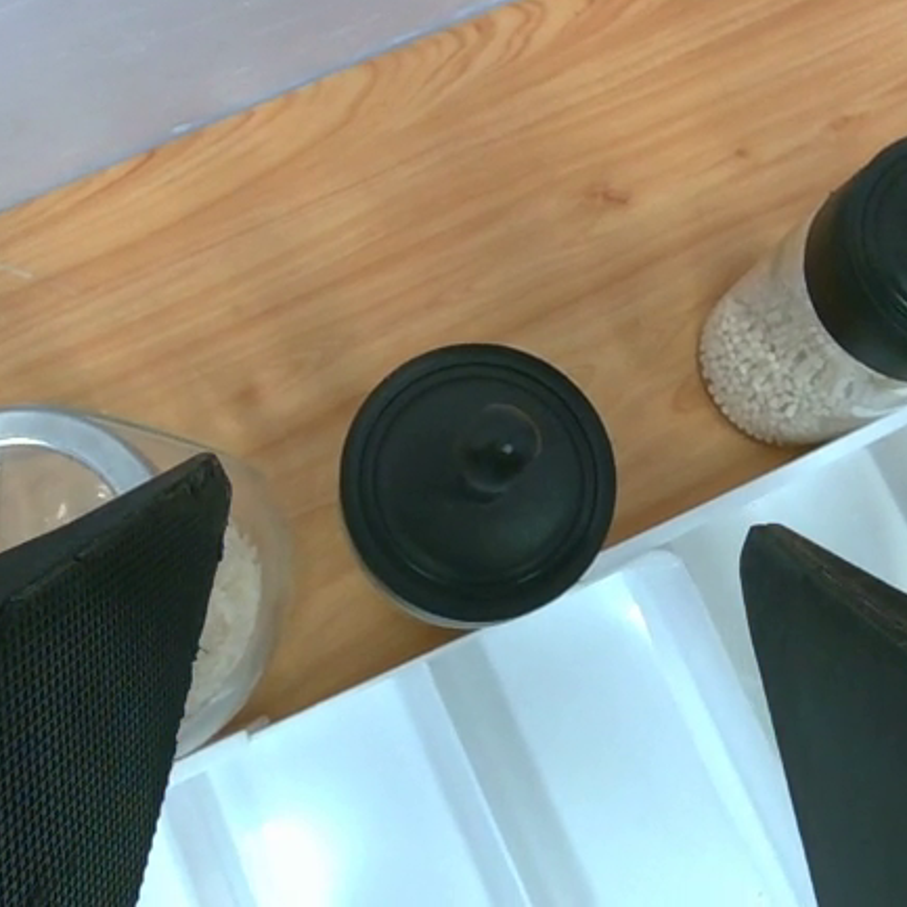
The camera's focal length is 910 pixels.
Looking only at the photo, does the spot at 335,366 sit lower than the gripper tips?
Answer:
no
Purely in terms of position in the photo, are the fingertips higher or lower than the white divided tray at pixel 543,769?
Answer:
higher
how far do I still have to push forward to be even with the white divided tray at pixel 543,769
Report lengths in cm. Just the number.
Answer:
1.5
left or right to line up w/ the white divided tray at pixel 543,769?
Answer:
right
